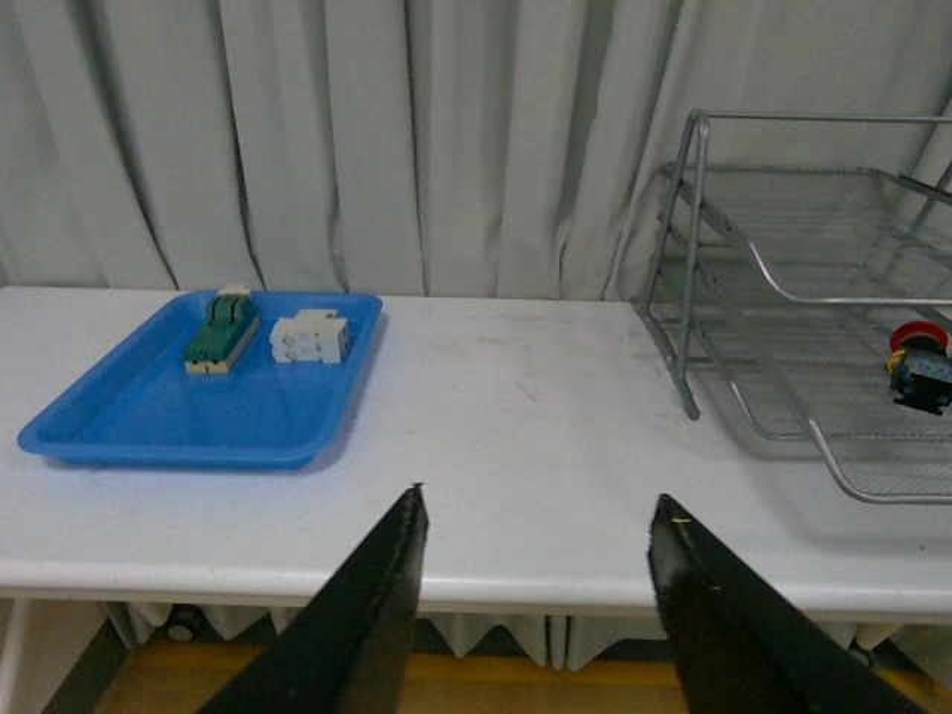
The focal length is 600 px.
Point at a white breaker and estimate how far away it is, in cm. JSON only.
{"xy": [308, 338], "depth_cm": 63.8}
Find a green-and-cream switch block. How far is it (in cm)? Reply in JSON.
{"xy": [220, 326], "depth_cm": 66.6}
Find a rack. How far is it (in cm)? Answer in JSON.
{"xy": [689, 268], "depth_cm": 58.5}
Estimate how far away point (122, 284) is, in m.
0.796
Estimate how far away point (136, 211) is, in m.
0.737
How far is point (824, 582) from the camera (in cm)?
40.8
